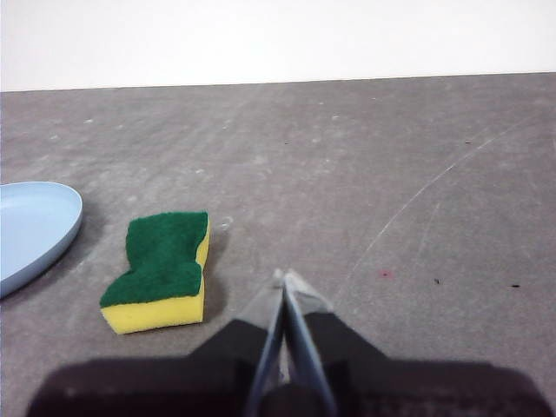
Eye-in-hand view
Pixel (191, 334) has a depth from the camera of 10.6 inches.
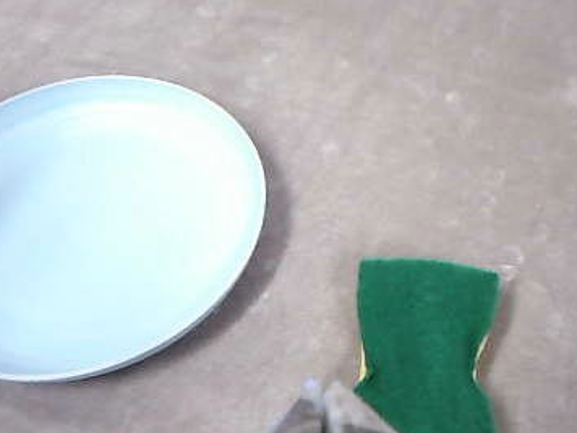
Pixel (209, 158) has a depth from the camera of 16.7 inches.
